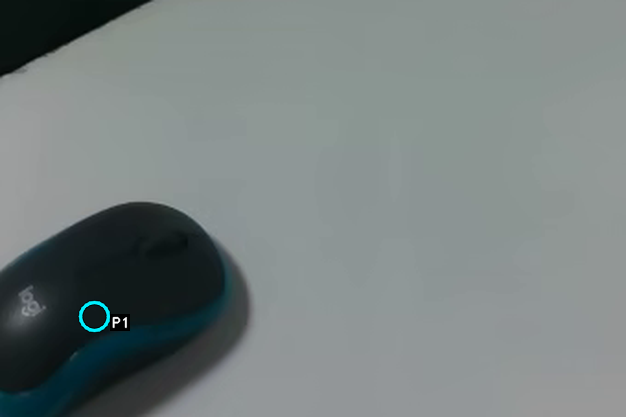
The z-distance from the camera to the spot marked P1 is 37.0 centimetres.
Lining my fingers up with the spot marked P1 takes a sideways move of 7.3 centimetres left.
